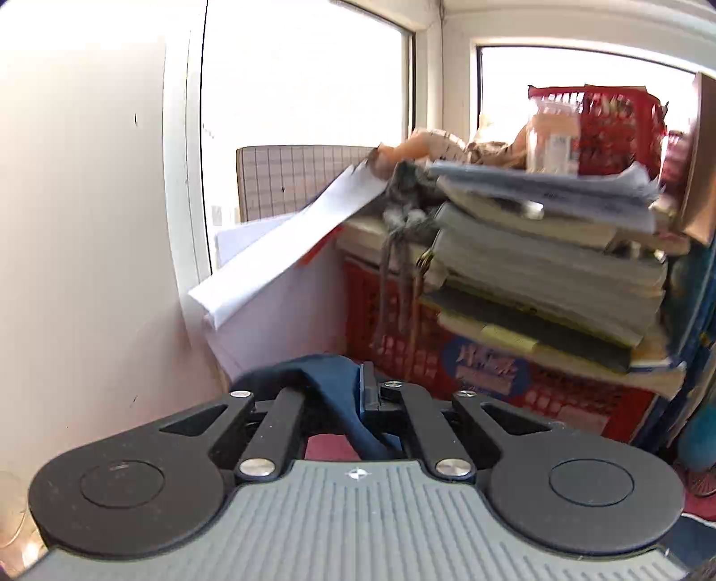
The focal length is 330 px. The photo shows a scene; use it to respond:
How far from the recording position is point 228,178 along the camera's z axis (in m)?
0.293

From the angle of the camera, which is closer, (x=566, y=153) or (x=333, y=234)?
(x=566, y=153)

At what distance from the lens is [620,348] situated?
18.1cm

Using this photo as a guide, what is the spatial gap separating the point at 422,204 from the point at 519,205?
5.34 inches

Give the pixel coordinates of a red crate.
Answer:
(448, 340)

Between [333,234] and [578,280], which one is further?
[333,234]

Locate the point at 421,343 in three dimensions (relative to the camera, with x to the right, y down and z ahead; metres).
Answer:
(0.072, 0.060, 0.370)

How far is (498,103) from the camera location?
18.29 inches

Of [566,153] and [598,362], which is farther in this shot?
[566,153]

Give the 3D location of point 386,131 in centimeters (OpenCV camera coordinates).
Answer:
(4.4, -23.6, 46.0)

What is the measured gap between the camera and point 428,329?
0.358 m

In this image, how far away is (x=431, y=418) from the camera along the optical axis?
0.263 ft

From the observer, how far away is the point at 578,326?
207 mm

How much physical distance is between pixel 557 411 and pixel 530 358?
0.406 feet

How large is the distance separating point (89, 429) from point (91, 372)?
0.051 metres

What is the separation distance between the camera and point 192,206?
251 millimetres

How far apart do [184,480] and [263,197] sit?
304 mm

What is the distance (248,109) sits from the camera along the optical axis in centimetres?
29.3
